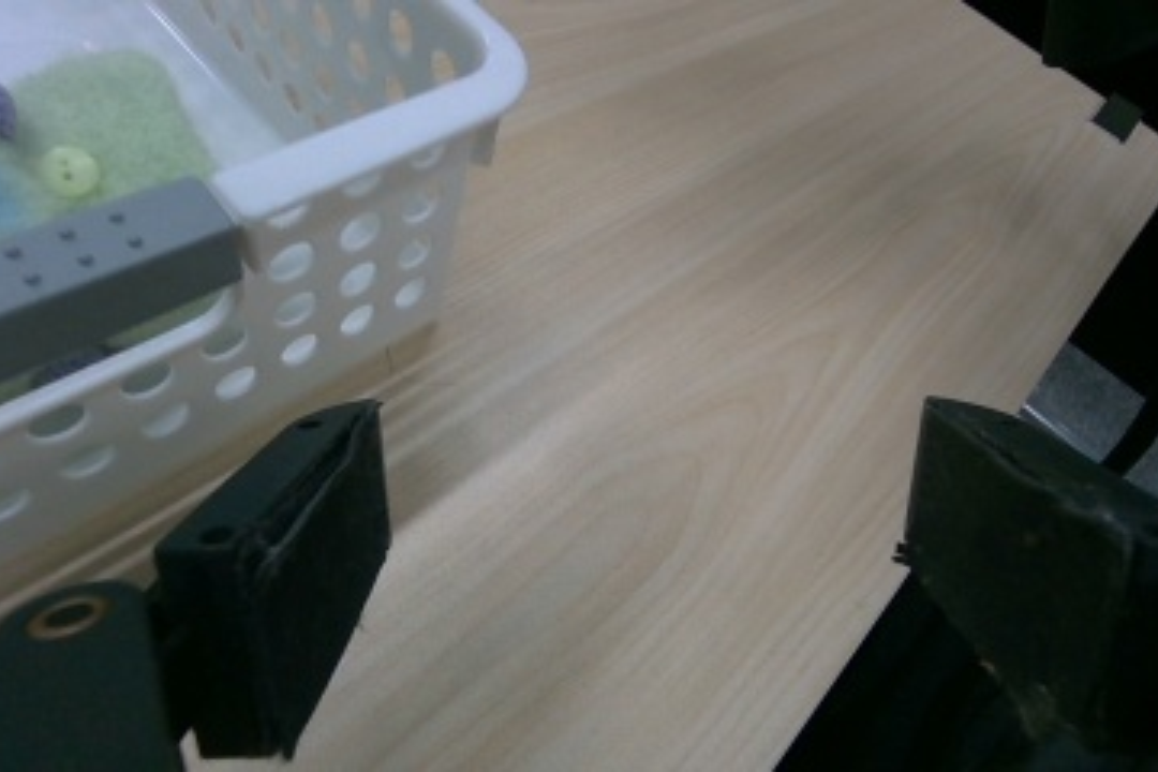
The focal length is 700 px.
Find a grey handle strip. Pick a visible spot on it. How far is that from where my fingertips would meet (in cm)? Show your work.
Where the fingertips would meet: pixel (654, 432), depth: about 11.4 cm
Grey handle strip: pixel (65, 281), depth: about 8.4 cm
Forward = object depth - fingertip depth = 8.4 - 11.4 = -3.0 cm
Right of the fingertips: about -7.4 cm
Down from the fingertips: about -2.0 cm
Distance = sqrt(forward^2 + right^2 + down^2) = sqrt((-3.0)^2 + (-7.4)^2 + (-2.0)^2) = 8.2 cm
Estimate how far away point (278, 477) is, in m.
0.071
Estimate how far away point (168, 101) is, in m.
0.157
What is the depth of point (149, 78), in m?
0.157
